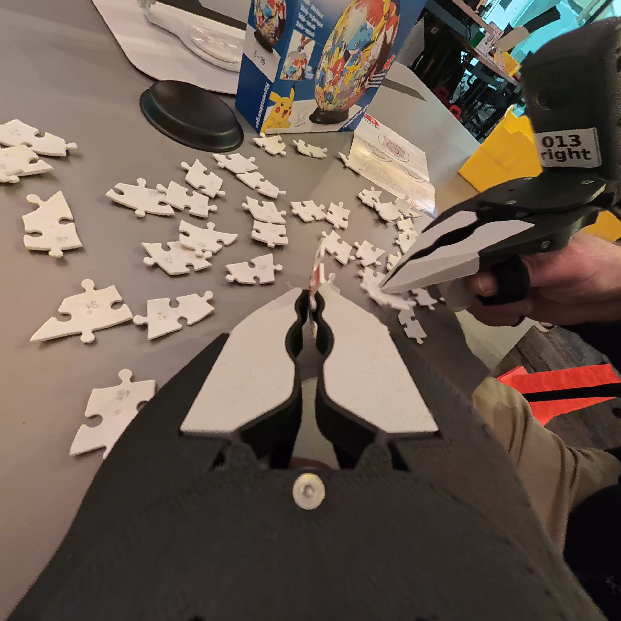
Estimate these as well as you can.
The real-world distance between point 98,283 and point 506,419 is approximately 16 inches.
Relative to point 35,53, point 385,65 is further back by 5 inches.
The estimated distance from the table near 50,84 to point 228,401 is 12 inches.
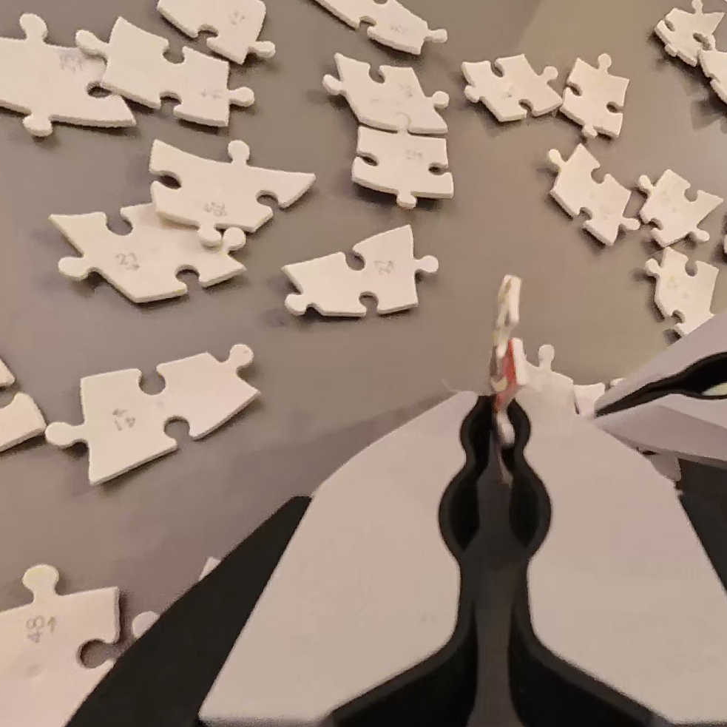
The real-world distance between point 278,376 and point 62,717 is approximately 3 inches.
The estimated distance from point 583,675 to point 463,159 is 7 inches.
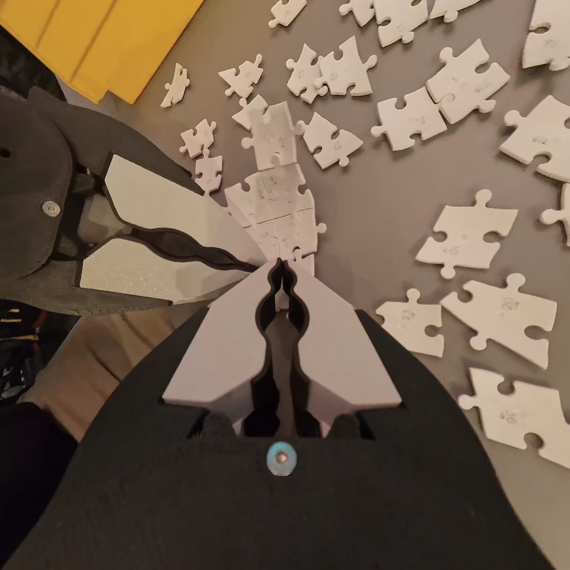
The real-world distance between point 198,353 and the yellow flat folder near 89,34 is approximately 12 inches.
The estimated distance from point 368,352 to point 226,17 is 12 inches.
